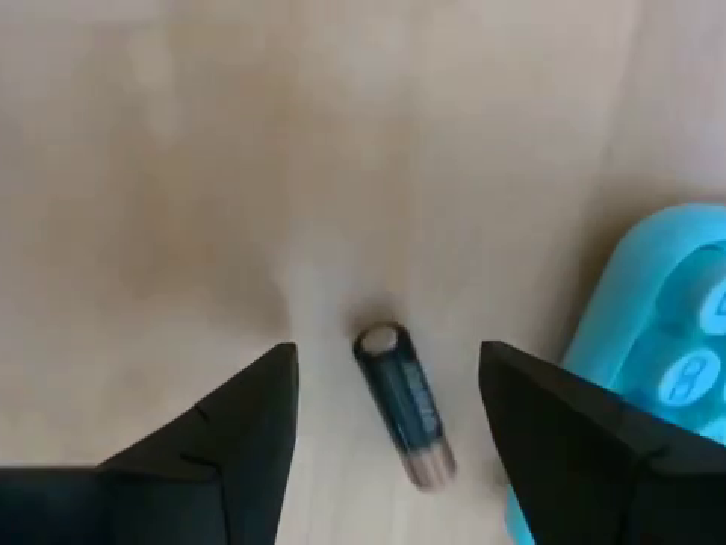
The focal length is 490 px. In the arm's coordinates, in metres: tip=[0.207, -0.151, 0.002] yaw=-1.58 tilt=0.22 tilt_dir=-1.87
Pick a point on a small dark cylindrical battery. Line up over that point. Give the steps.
Small dark cylindrical battery: at (386, 355)
Going straight down, the gripper lands at: (386, 358)
Gap right in the image ≈ -0.001 m
Gap up in the image ≈ 0.001 m
Image right, in the arm's axes = (cos(yaw), sin(yaw)) = (cos(-1.58), sin(-1.58)) = (-0.009, -1.000)
Image up, in the arm's axes = (-sin(yaw), cos(yaw)) = (1.000, -0.009)
Move = gap right · image right + gap up · image up = -0.001 · (-0.009, -1.000) + 0.001 · (1.000, -0.009) = (0.001, 0.001) m
Target = tip + move = (0.207, -0.151) + (0.001, 0.001) = (0.208, -0.150) m
Length of the move = √(0.001² + 0.001²) = 0.001 m
Lined up before moving (within 0.02 m)? 0.001 < 0.02, so yes
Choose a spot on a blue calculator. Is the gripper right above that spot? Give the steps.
Blue calculator: at (698, 338)
Going straight down, the gripper lands at: (386, 358)
Gap right in the image ≈ 0.062 m
Gap up in the image ≈ 0.008 m
Image right, in the arm's axes = (cos(yaw), sin(yaw)) = (cos(-1.58), sin(-1.58)) = (-0.009, -1.000)
Image up, in the arm's axes = (-sin(yaw), cos(yaw)) = (1.000, -0.009)
Move = gap right · image right + gap up · image up = 0.062 · (-0.009, -1.000) + 0.008 · (1.000, -0.009) = (0.007, -0.062) m
Target = tip + move = (0.207, -0.151) + (0.007, -0.062) = (0.214, -0.213) m
Length of the move = √(0.007² + (-0.062)²) = 0.062 m
Lined up (within 0.02 m)? 0.062 ≥ 0.02, so no
